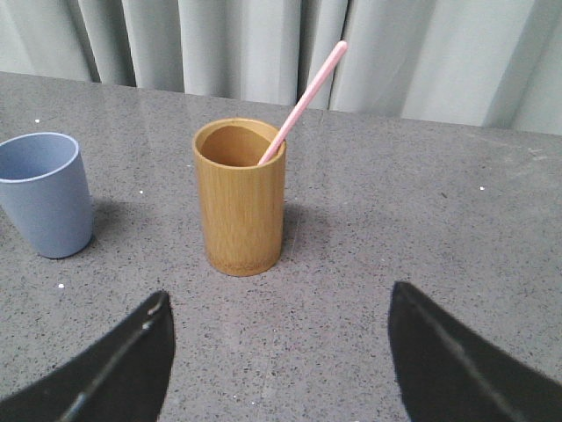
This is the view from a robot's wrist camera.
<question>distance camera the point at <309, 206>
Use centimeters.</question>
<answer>50.5 cm</answer>
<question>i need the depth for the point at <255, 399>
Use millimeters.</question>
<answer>327 mm</answer>
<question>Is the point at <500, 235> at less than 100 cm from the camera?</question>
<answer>yes</answer>
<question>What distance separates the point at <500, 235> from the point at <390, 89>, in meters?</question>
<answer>0.302 m</answer>
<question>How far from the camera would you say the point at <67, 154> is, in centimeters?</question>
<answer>41.0 cm</answer>
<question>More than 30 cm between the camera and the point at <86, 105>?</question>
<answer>yes</answer>
